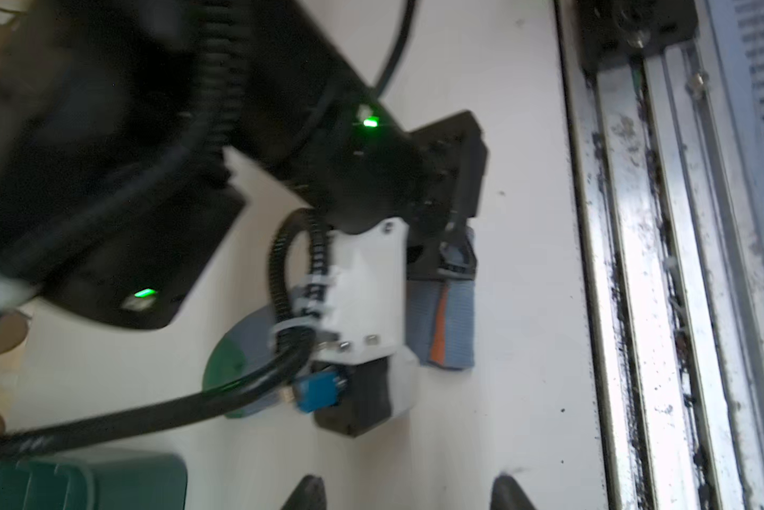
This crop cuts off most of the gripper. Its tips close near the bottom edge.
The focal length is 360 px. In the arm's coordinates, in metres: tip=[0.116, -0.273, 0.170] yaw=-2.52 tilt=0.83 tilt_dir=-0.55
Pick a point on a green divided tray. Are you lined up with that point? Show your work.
Green divided tray: at (104, 497)
Going straight down, the gripper lands at: (500, 442)
Error right in the image ≈ -0.282 m
Error up in the image ≈ -0.039 m
Image right, in the arm's axes = (cos(yaw), sin(yaw)) = (cos(-2.52), sin(-2.52)) = (-0.813, -0.582)
Image up, in the arm's axes = (-sin(yaw), cos(yaw)) = (0.582, -0.813)
Move = error right × image right + error up × image up = -0.282 × (-0.813, -0.582) + (-0.039) × (0.582, -0.813) = (0.207, 0.196) m
Goal = tip + move = (0.116, -0.273) + (0.207, 0.196) = (0.323, -0.077) m
Distance to move = √(0.207² + 0.196²) = 0.285 m
Lined up (within 0.02 m)? 0.285 ≥ 0.02, so no
